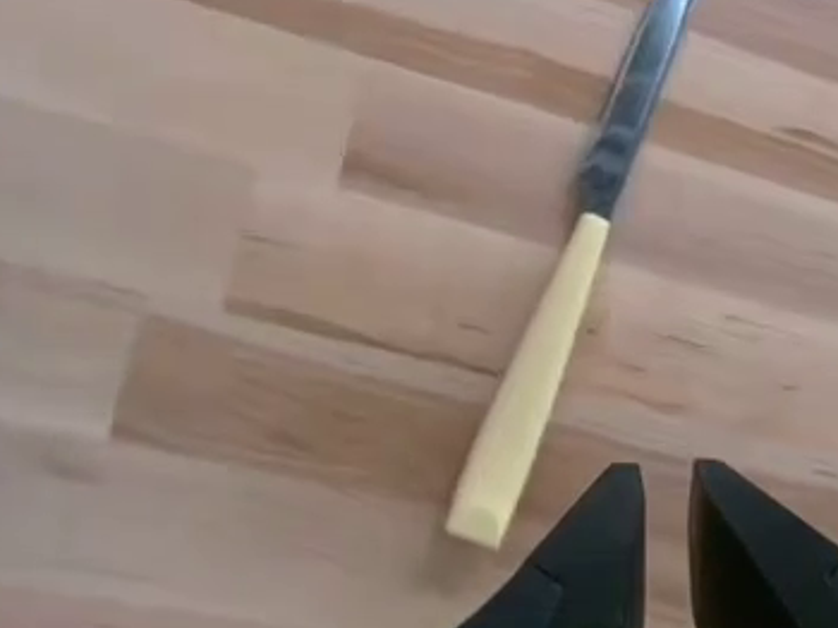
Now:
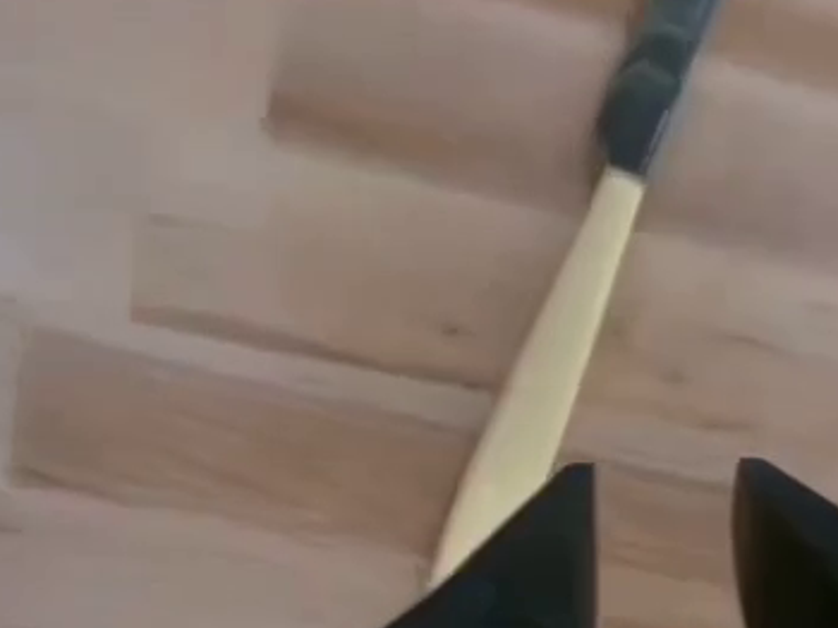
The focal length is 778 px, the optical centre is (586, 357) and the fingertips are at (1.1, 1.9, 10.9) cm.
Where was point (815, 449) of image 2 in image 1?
[736, 427]
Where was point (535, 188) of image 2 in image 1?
[528, 227]
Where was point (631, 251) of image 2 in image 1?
[599, 275]
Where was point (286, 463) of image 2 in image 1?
[330, 427]
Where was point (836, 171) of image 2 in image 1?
[742, 223]
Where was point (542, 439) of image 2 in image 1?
[534, 417]
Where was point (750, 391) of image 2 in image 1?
[687, 380]
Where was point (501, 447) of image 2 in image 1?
[503, 421]
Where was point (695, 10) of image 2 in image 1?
[642, 109]
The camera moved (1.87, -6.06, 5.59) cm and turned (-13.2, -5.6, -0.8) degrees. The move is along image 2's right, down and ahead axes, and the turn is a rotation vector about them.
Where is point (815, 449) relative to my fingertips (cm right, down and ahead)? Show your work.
Match in image 1: (736, 427)
Lens distortion: small
Corrected for the turn = (736, 427) rotated by (13.2, 5.6, 0.8) degrees = (818, 249)
Disparity in y = 249 - 449 = -200 px
Pixels from centre = 249 - 357 = -108 px
Depth = (focal length * move down - pixels from centre * move ahead) / disparity = (778 * (-6.06) - (-108) * 5.59) / (-200) = (-4714.68 - (-603.72)) / (-200) = -4110.96 / (-200) = 20.6 cm
Right of the camera = (x - centre x) * depth / focal length = (815 - 586) * 20.6 / 778 = 6.1 cm
Down from the camera = (y - centre y) * depth / focal length = (449 - 357) * 20.6 / 778 = 2.4 cm
Offset = (right, down, depth) - fingertips = (6.1, 2.4, 20.6) - (1.1, 1.9, 10.9) = (5.0, 0.5, 9.7) cm
Would the fingertips close on that exact spot? no
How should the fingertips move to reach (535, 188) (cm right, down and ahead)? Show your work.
Match in image 1: (528, 227)
Lens distortion: small
Corrected for the turn = (528, 227) rotated by (13.2, 5.6, 0.8) degrees = (606, 32)
Disparity in y = 32 - 188 = -156 px
Pixels from centre = 32 - 357 = -325 px
Depth = (focal length * move down - pixels from centre * move ahead) / disparity = (778 * (-6.06) - (-325) * 5.59) / (-156) = (-4714.68 - (-1816.75)) / (-156) = -2897.93 / (-156) = 18.6 cm
Right of the camera = (x - centre x) * depth / focal length = (535 - 586) * 18.6 / 778 = -1.2 cm
Down from the camera = (y - centre y) * depth / focal length = (188 - 357) * 18.6 / 778 = -4.0 cm
Offset = (right, down, depth) - fingertips = (-1.2, -4.0, 18.6) - (1.1, 1.9, 10.9) = (-2.3, -5.9, 7.7) cm
Would the fingertips close on that exact spot? no
